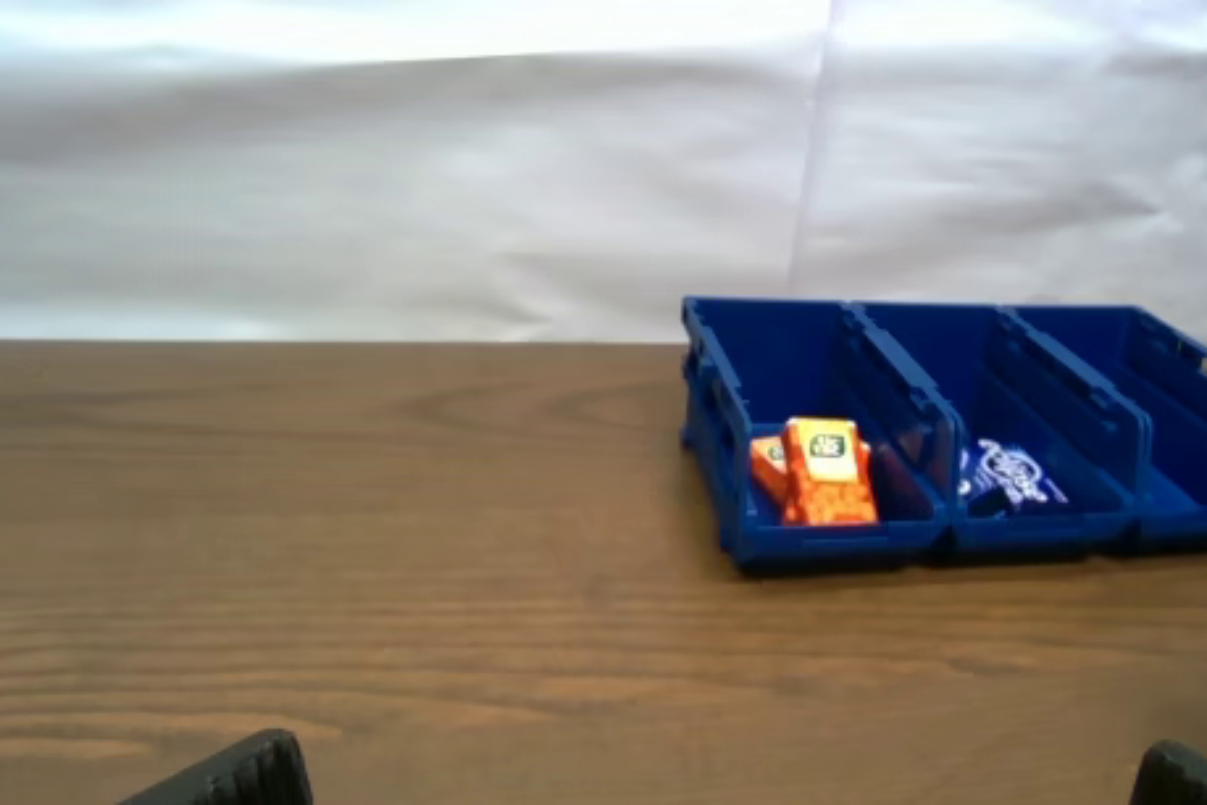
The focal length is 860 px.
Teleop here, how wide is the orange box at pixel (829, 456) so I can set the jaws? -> About 40 mm
